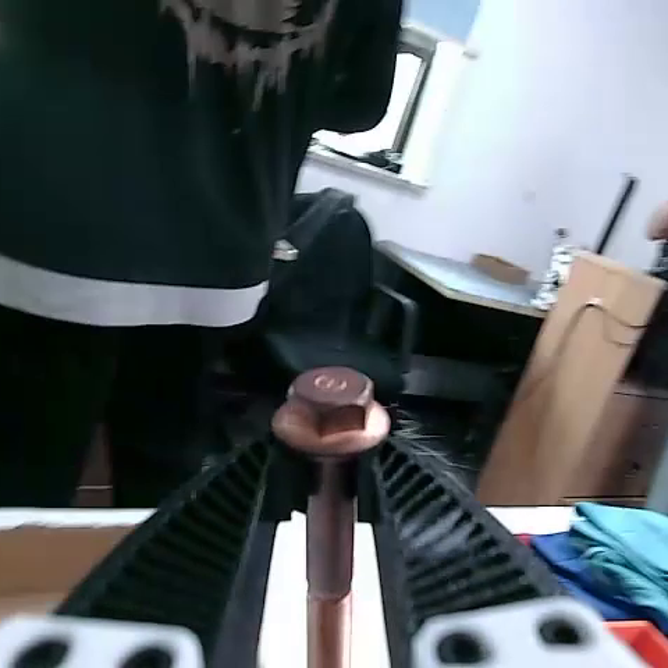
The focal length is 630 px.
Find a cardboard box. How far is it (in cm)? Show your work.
Pixel: (501, 270)
Endpoints: (474, 259), (527, 280)
Size in pixels = sqrt((527 - 474)**2 + (280 - 259)**2) = 57 px
Physical size ~ 21.7 cm
Distance = focal length * physical size / size in pixels = 630 * 21.7 / 57 = 239.8 cm
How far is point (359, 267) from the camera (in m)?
2.034
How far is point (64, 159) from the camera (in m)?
0.451
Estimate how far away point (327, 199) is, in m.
1.949
